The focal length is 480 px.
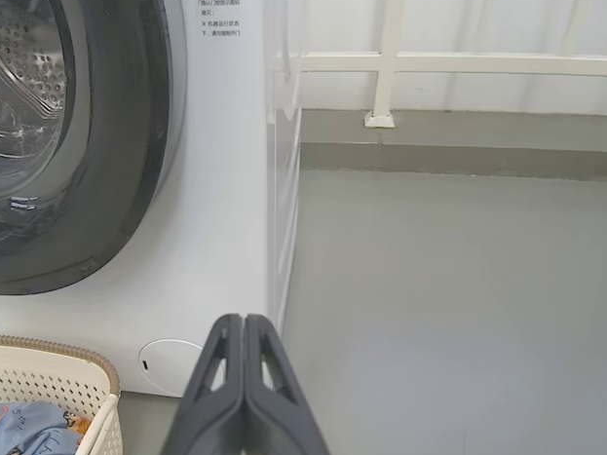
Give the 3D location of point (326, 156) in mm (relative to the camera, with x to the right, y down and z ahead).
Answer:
(49, -166, 1176)

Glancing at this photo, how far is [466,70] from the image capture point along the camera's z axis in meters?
1.20

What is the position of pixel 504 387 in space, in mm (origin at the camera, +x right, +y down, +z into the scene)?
(254, 206, 660)

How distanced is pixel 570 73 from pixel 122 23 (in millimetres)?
1134

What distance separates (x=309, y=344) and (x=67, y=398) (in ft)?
1.09

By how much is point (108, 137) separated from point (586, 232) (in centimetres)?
92.0

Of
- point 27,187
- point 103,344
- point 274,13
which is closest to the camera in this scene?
point 274,13

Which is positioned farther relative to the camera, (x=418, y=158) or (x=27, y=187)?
(x=418, y=158)

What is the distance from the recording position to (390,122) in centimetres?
122.8

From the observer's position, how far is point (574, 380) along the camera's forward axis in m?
0.68

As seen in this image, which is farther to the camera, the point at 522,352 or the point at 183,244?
the point at 522,352

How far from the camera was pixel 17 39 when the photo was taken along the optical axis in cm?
40.7

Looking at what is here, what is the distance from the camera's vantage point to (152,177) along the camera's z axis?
362mm

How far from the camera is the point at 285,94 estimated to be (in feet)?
1.60

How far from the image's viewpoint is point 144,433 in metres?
0.56

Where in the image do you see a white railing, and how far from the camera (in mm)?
(579,68), 1171 mm

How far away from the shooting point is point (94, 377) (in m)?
0.50

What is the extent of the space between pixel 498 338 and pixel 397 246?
0.25 m
